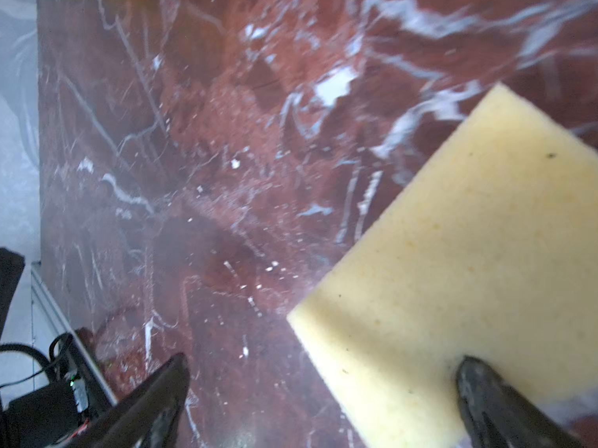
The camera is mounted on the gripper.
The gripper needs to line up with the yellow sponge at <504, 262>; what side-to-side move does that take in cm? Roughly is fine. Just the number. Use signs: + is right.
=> +6
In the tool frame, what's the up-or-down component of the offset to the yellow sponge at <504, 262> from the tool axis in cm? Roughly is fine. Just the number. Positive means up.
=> +4
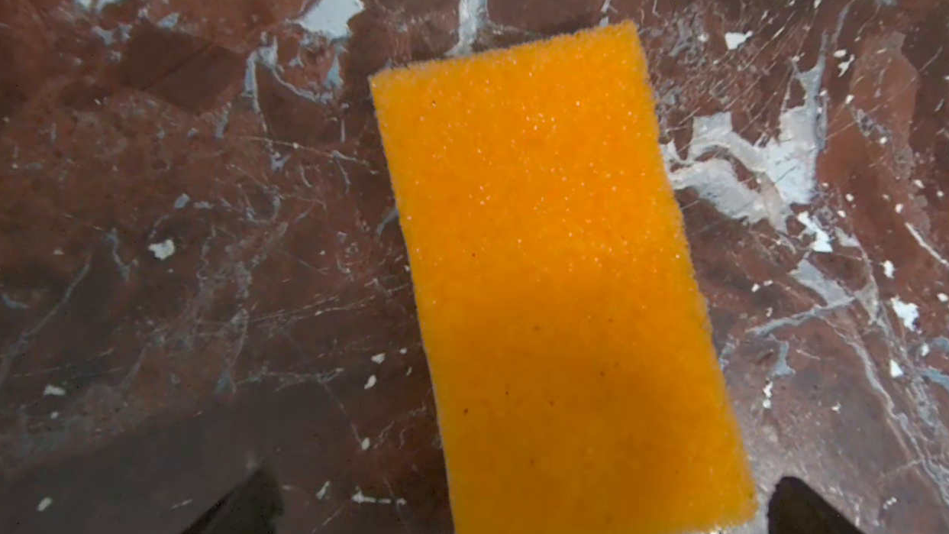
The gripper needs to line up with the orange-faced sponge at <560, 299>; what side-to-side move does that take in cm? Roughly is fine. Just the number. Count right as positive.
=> +1
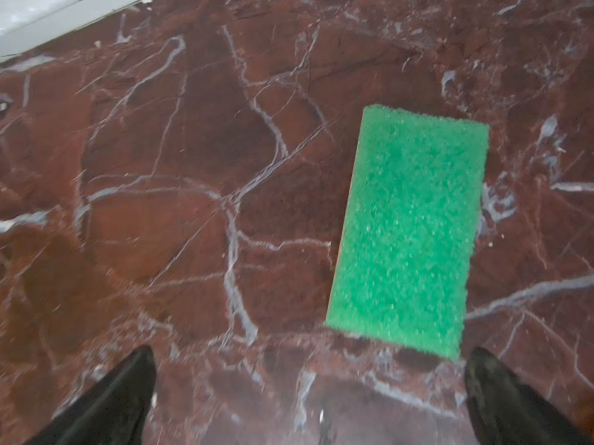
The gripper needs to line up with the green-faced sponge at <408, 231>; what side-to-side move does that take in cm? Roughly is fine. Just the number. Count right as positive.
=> +6
